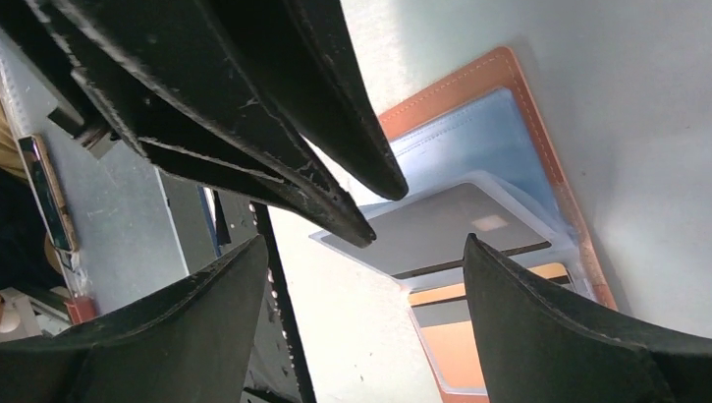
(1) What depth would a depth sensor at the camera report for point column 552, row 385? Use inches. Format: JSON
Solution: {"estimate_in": 3.1}
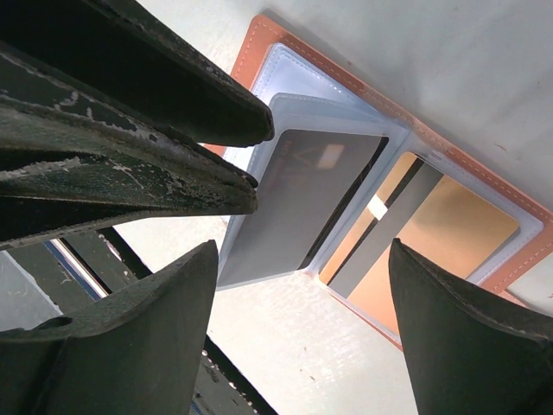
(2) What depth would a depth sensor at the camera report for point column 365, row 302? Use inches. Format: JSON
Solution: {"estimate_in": 7.5}
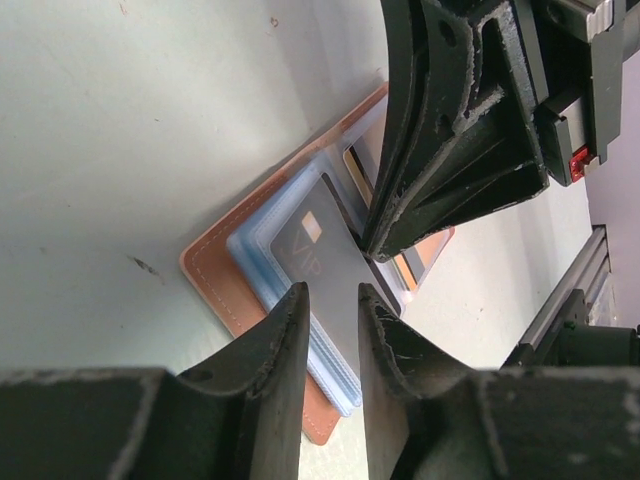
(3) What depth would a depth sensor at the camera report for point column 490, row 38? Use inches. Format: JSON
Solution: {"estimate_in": 4.4}
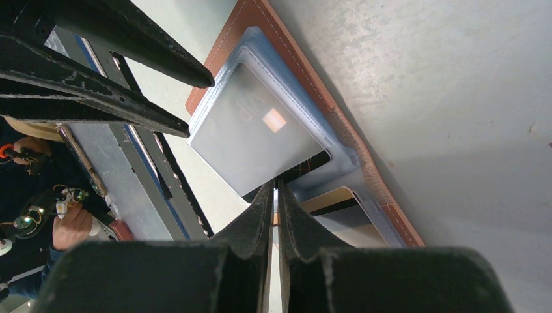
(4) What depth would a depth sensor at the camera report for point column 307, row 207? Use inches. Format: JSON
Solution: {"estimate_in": 5.4}
